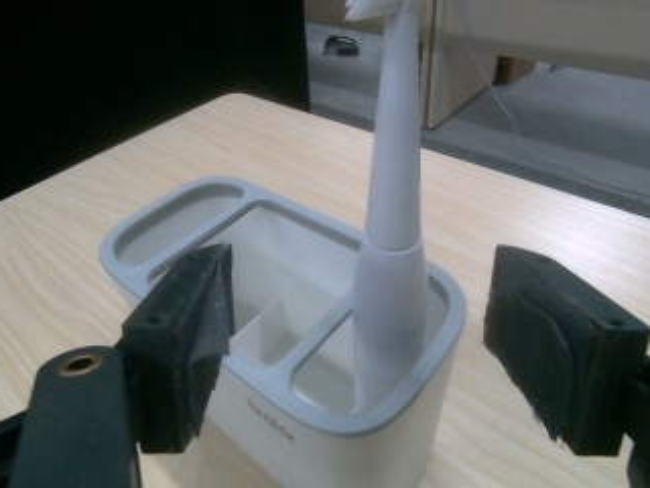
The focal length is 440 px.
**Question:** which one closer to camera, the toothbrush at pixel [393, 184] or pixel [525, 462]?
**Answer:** The toothbrush at pixel [393, 184].

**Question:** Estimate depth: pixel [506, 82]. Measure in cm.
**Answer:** 217.3 centimeters.

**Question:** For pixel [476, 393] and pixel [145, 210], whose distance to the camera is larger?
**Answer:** Pixel [476, 393].

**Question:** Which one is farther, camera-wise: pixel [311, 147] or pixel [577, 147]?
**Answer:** Pixel [577, 147].

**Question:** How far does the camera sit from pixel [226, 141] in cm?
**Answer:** 49.0 centimeters.

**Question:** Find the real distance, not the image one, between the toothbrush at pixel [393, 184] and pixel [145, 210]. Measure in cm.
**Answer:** 14.3 centimeters.

